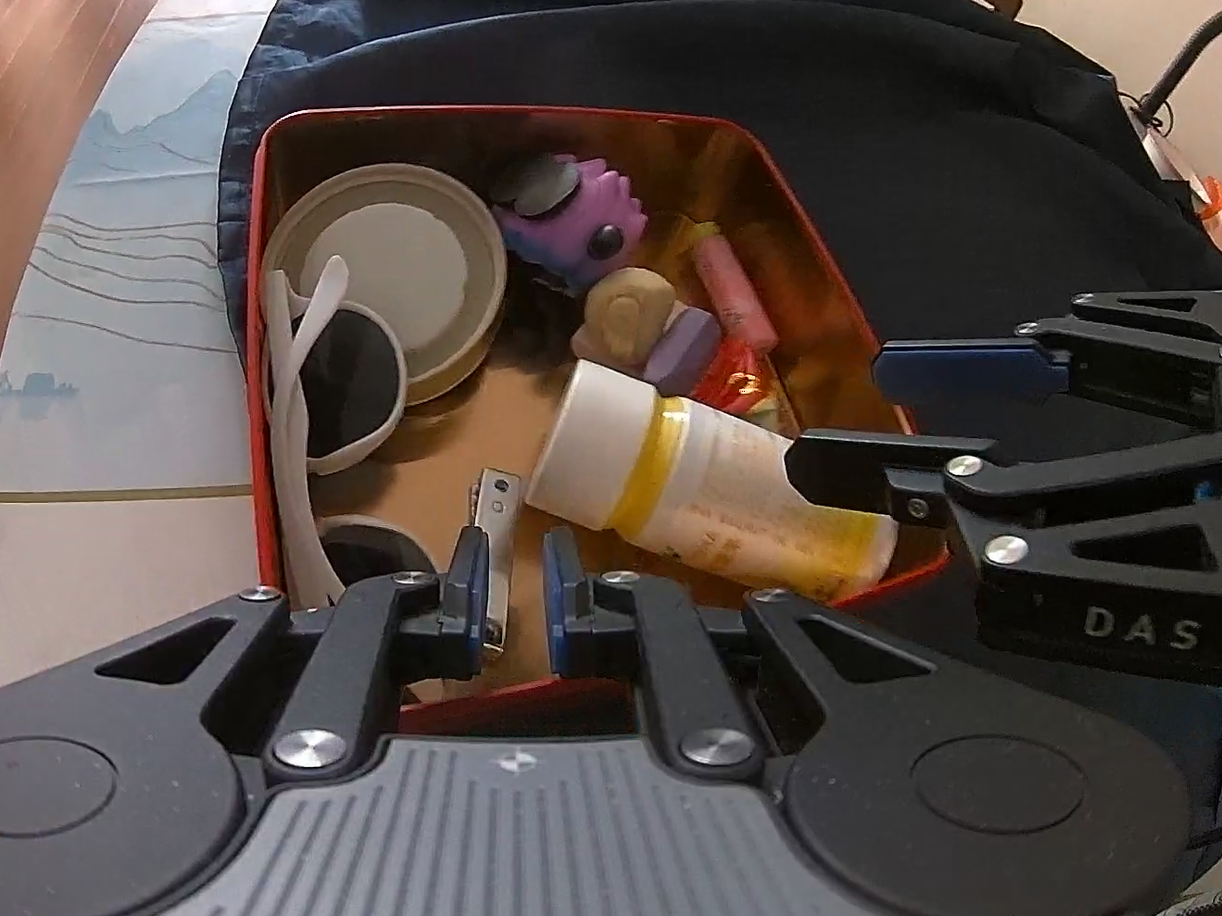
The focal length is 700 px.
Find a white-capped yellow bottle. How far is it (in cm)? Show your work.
Pixel: (689, 482)
Endpoints: (692, 566), (747, 422)
Span in pixels = √((747 - 692)² + (566 - 422)²) = 154 px
Physical span ≈ 4.2 cm
Distance from the camera = focal length × physical span / span in pixels = 700 × 4.2 / 154 = 19.1 cm
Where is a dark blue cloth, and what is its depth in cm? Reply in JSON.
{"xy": [967, 164], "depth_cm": 39.9}
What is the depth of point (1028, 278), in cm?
35.0
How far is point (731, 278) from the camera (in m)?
0.240
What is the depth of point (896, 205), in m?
0.350
